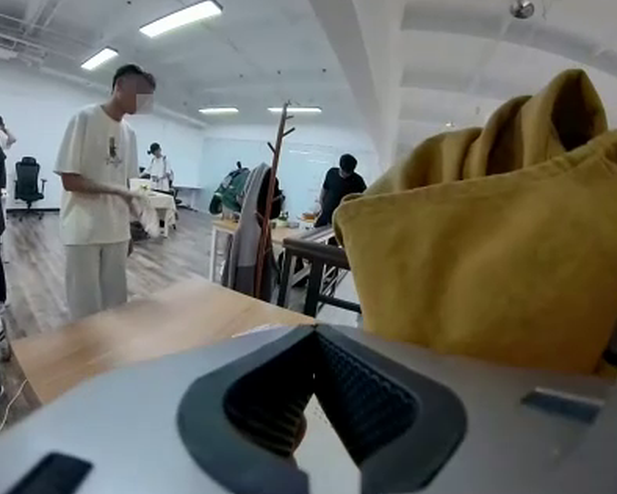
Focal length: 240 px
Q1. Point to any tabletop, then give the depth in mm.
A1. (141, 331), 628 millimetres

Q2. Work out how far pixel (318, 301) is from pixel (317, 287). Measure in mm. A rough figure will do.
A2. 72

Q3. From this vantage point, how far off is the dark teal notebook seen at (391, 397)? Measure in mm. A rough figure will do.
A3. Not found.

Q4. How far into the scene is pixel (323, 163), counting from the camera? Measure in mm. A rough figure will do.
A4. 5024

